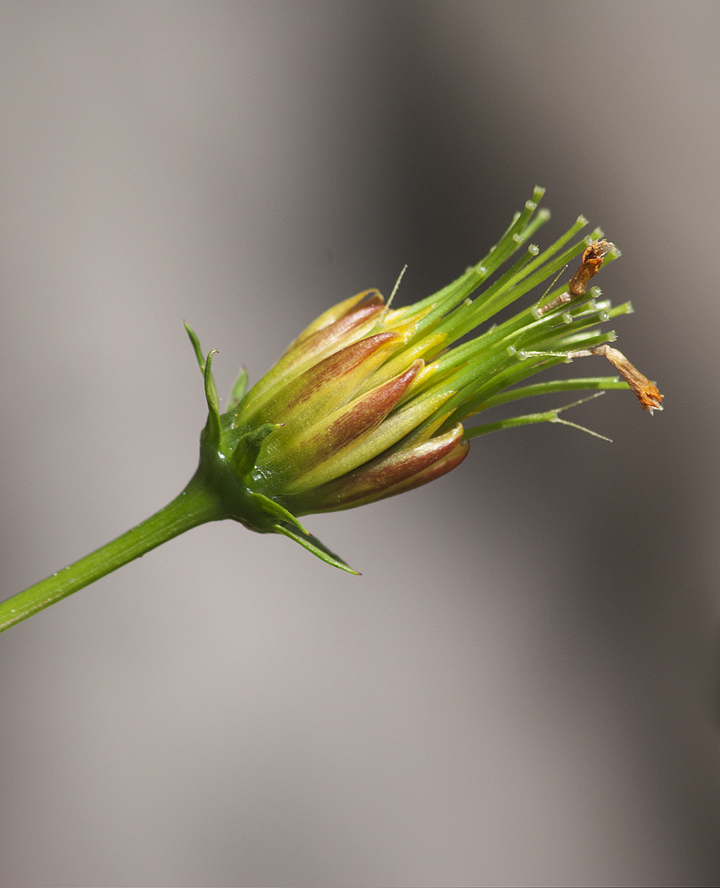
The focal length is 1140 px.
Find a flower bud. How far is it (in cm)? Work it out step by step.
Pixel: (400, 383)
Edge pixels: (212, 487), (616, 256)
Apparent size = √((616 - 212)² + (487 - 256)²) = 465 px
Physical size ≈ 1.9 cm
Depth = focal length · physical size / apparent size = 1140 · 1.9 / 465 = 4.7 cm
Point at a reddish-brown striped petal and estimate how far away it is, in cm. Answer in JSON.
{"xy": [384, 475], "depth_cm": 4.6}
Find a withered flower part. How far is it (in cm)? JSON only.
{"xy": [627, 376], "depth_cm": 4.7}
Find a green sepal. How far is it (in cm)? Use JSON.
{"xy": [212, 403], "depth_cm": 4.5}
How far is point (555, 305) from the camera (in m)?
0.046
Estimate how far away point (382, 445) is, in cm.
4.5
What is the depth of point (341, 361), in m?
0.045
